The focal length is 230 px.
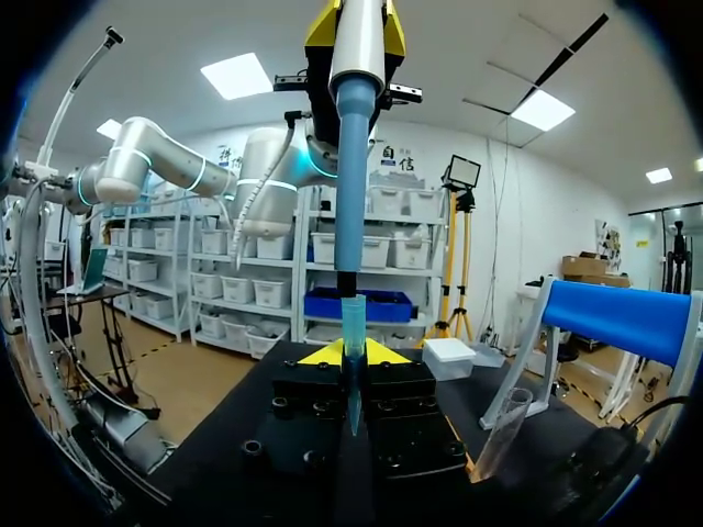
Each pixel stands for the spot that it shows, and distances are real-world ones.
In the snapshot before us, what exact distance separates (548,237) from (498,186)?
3.485ft

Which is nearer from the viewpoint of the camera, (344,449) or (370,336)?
(344,449)

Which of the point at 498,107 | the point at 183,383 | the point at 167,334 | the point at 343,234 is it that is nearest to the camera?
the point at 343,234

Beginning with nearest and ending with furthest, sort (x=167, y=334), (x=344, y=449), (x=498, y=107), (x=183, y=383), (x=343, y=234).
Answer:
(x=343, y=234) → (x=344, y=449) → (x=183, y=383) → (x=498, y=107) → (x=167, y=334)

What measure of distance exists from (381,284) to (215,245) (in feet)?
5.547

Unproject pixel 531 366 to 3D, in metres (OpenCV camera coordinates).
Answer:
(1.704, 1.072, 1.587)

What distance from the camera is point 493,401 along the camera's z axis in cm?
28.7

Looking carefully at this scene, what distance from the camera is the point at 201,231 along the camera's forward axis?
74.99 inches

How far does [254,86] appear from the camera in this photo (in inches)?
64.75

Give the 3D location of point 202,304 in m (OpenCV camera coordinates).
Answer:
(-1.745, 0.550, 2.177)

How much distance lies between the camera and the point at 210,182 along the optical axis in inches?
20.17

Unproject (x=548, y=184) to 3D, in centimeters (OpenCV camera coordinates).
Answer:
(272.4, -100.9, 232.2)

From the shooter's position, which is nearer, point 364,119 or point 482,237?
point 364,119

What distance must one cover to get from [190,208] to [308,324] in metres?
1.735

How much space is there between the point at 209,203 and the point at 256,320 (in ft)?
4.076

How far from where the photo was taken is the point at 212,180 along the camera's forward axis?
0.517m

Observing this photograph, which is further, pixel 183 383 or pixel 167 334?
pixel 167 334

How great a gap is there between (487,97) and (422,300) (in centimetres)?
221.4

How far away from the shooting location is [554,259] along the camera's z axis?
7.574 feet

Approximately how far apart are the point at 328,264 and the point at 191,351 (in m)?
1.639

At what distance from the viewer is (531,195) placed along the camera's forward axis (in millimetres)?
2332

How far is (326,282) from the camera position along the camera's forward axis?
7.785ft

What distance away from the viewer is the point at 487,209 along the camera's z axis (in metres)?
2.323
